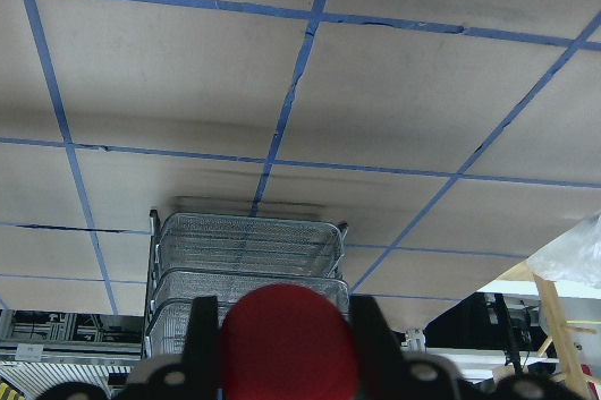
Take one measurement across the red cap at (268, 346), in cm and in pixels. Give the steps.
Real size ≈ 3.3 cm
Edges: (221, 346), (353, 346)
Apparent size = 353 - 221 = 132 px
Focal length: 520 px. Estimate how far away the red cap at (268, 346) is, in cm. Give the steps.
Distance from the camera = focal length × real size / apparent size = 520 × 3.3 / 132 = 13.0 cm
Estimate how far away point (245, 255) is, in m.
0.80
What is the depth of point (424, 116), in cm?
56.0
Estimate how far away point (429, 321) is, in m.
1.20
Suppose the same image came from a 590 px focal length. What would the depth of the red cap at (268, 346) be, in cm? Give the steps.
Distance from the camera = focal length × real size / apparent size = 590 × 3.3 / 132 = 14.8 cm
